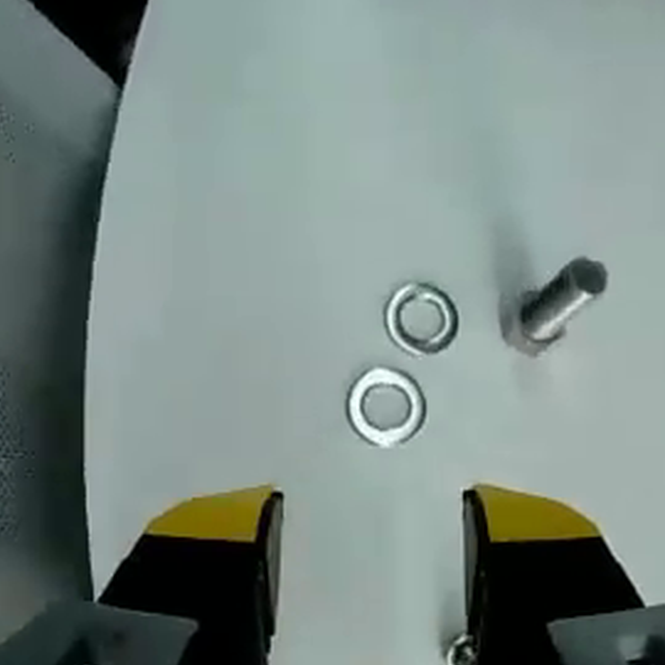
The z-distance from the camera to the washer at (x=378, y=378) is nine inches.
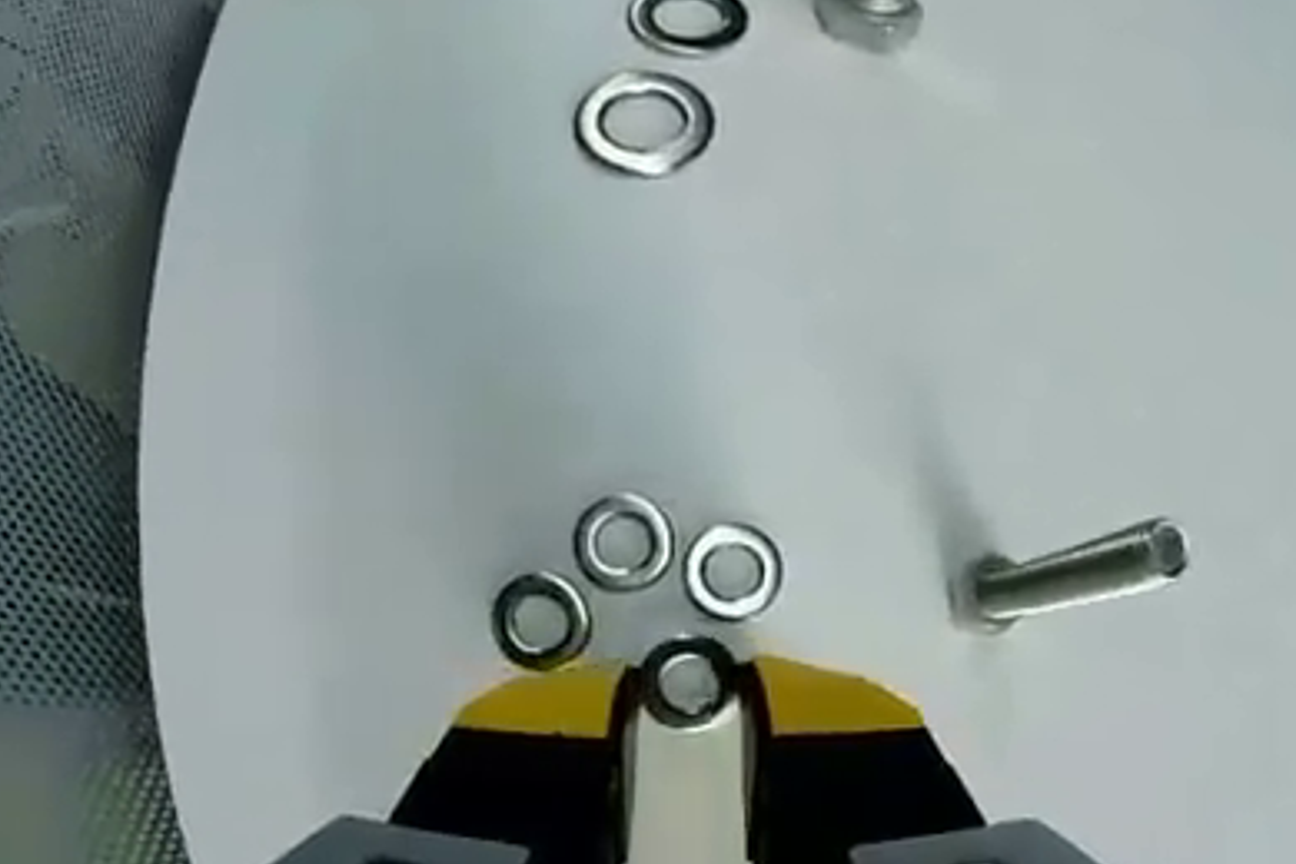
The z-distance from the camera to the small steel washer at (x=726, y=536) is five inches.
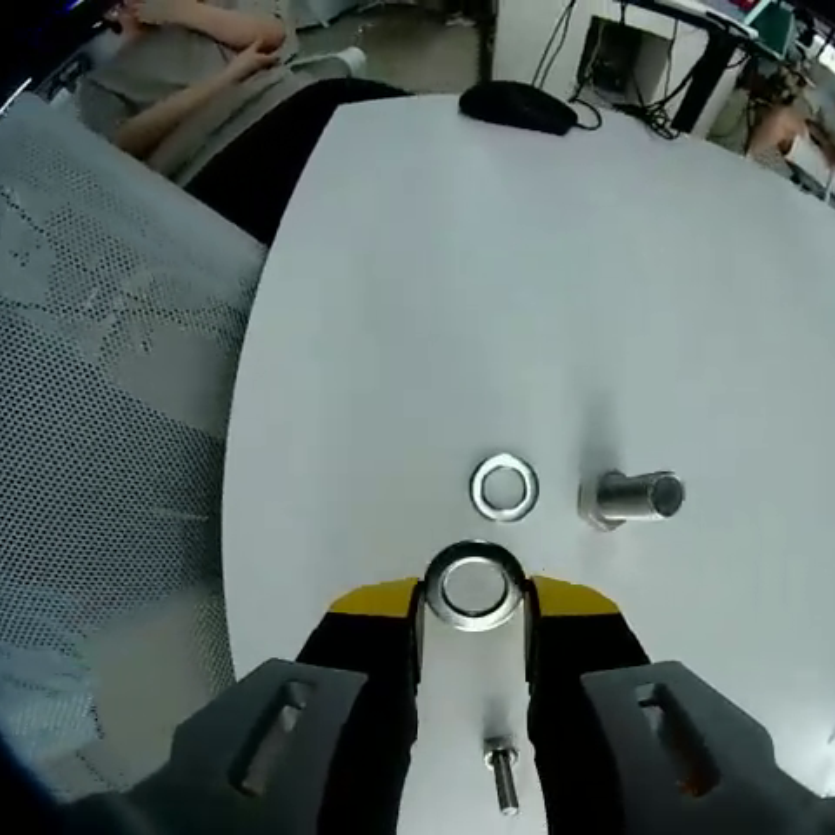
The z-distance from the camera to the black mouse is ten inches.
